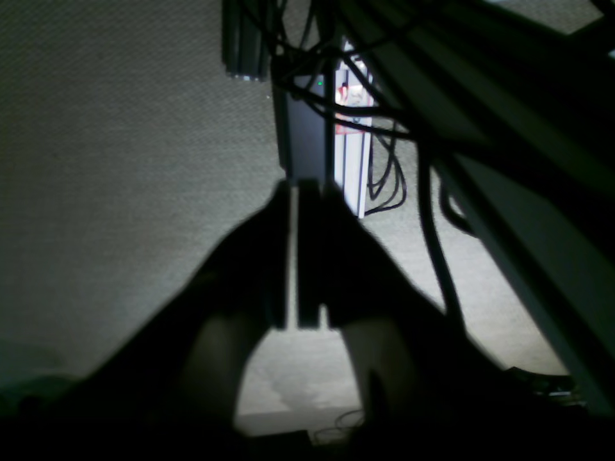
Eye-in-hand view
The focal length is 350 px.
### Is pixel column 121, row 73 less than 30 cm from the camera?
nope

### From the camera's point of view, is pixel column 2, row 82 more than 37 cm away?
yep

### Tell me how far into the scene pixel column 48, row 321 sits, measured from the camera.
Its depth is about 104.5 cm.

